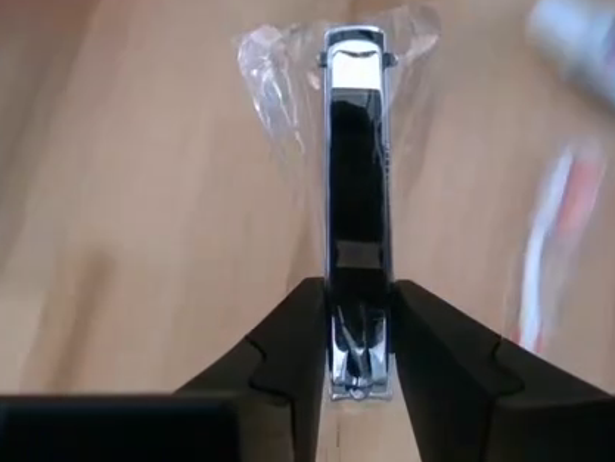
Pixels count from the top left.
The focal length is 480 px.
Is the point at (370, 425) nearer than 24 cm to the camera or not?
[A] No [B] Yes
[B] Yes
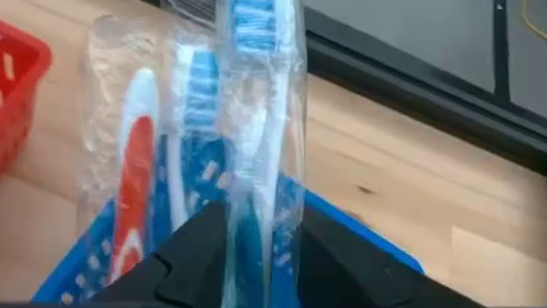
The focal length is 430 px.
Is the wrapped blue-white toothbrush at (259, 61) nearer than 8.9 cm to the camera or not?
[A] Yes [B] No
[B] No
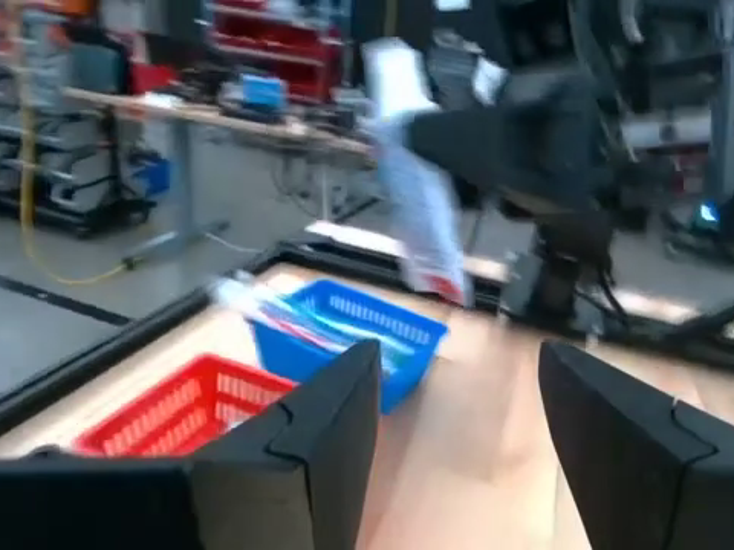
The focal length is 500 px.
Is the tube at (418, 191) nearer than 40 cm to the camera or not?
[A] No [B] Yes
[B] Yes
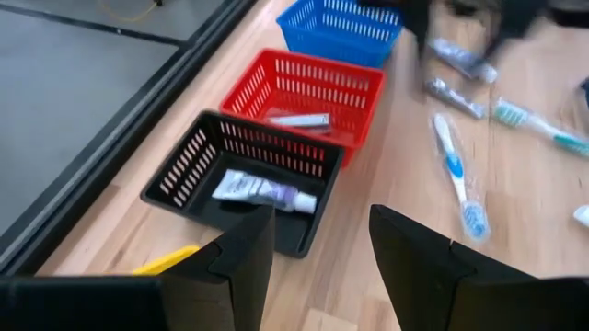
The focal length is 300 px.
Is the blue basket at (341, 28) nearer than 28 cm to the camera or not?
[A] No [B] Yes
[A] No
